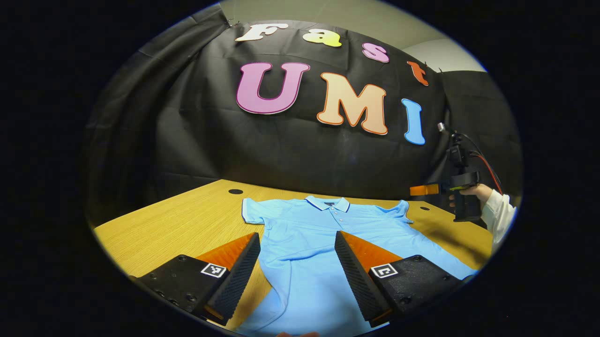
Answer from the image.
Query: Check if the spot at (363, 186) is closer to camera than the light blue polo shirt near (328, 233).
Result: no
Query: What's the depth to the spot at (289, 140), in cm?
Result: 58 centimetres
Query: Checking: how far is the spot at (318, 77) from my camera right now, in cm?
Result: 54 centimetres
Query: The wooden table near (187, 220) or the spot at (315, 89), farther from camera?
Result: the spot at (315, 89)
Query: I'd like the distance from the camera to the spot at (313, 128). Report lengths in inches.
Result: 23 inches
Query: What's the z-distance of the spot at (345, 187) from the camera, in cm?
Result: 63 centimetres
